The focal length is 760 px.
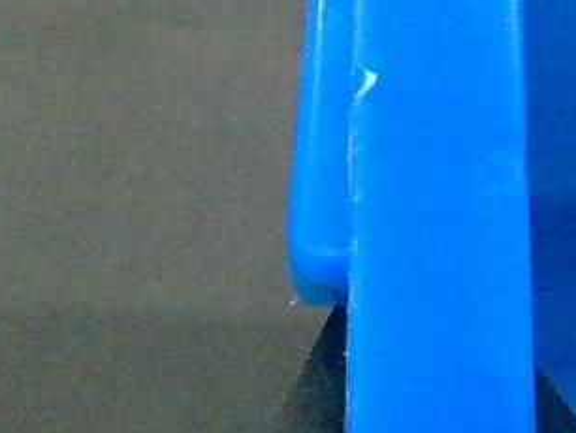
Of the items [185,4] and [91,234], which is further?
[185,4]

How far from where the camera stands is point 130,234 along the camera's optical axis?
436 mm

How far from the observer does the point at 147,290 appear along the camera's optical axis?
0.409 metres

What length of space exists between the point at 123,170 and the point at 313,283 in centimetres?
41.6

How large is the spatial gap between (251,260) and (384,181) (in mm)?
348

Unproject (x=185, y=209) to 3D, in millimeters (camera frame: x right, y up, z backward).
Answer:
(-59, 5, -444)

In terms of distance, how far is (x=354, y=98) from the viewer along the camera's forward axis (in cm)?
7.0

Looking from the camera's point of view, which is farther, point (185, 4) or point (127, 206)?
point (185, 4)

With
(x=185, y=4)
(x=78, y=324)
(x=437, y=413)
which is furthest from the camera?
(x=185, y=4)

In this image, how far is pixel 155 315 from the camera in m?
0.397

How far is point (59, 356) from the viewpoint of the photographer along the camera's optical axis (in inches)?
15.26

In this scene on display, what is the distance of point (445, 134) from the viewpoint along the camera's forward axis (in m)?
0.067

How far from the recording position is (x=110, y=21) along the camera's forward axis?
59.1 cm

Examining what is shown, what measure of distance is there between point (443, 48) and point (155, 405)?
32.2cm

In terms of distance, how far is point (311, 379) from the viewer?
0.076 m

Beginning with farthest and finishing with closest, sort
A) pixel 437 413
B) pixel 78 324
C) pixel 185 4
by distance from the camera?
pixel 185 4 → pixel 78 324 → pixel 437 413

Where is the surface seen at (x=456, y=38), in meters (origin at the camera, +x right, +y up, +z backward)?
(0.016, 0.017, -0.068)

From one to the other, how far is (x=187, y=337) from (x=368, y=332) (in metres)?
0.329

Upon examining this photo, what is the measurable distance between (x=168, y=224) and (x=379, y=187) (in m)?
0.379

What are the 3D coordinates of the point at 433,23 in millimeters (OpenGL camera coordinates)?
(14, 18, -69)

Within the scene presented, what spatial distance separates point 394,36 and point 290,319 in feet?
1.066

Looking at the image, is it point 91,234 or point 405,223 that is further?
point 91,234

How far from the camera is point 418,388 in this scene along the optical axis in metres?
0.065
